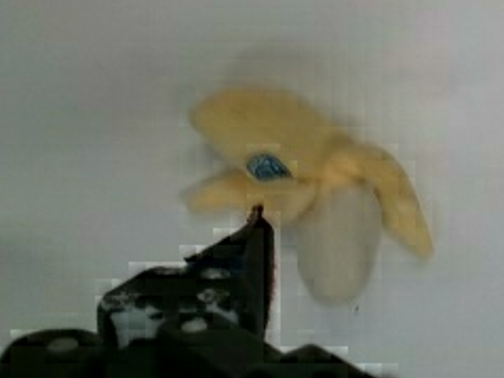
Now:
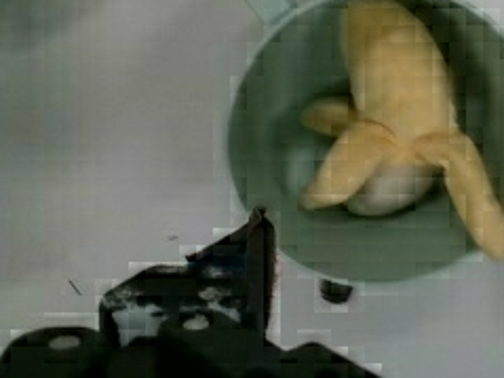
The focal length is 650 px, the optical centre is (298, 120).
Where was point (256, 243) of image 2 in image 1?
on the gripper
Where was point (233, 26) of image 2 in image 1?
out of view
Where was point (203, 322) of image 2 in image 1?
on the gripper
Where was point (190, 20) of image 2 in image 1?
out of view
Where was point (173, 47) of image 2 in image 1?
out of view
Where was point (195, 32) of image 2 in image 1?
out of view
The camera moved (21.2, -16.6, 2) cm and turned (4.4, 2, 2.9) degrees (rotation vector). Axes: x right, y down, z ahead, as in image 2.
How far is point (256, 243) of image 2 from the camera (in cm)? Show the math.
Same point in image 1: it moves with the camera, so can't triangulate
Depth by eye ≈ 13.9 cm
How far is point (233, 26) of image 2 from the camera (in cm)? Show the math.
Same point in image 1: out of view, so can't triangulate
Depth by eye ≈ 34.2 cm
